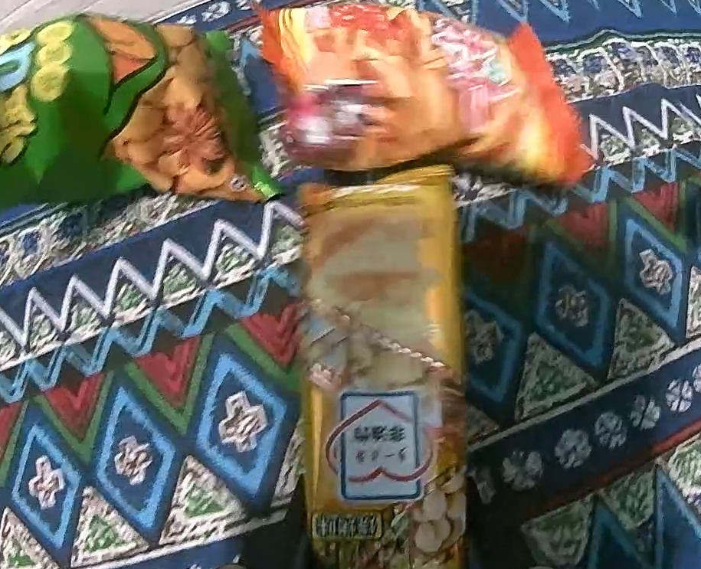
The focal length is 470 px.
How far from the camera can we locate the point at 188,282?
0.148m

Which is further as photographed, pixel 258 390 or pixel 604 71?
pixel 604 71

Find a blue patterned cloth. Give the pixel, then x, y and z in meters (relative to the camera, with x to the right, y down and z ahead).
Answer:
[653,326], at (0.099, 0.010, 0.132)

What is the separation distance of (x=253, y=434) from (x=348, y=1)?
172mm

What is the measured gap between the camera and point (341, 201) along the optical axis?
0.118 meters

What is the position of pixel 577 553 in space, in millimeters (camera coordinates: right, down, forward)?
(66, 76, 109)

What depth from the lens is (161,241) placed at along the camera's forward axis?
154 mm

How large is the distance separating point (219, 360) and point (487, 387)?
8.0 centimetres

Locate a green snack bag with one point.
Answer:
(56, 118)

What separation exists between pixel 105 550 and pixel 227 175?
0.123 metres

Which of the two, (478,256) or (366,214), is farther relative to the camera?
(478,256)

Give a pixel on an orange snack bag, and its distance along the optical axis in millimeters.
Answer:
(424,87), 130 millimeters

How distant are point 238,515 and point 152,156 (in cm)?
11.0

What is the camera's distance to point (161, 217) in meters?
0.157

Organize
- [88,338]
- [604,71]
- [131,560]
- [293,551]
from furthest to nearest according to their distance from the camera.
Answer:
[604,71], [88,338], [131,560], [293,551]

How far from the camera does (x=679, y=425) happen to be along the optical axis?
0.118 m

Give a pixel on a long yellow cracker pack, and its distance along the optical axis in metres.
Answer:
[381,387], 0.097 metres

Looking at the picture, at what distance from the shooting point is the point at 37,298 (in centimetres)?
14.5

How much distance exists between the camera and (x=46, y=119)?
0.106 metres

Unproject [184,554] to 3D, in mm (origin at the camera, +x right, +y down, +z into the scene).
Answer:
(-50, 76, 114)

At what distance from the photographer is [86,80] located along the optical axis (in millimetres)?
107
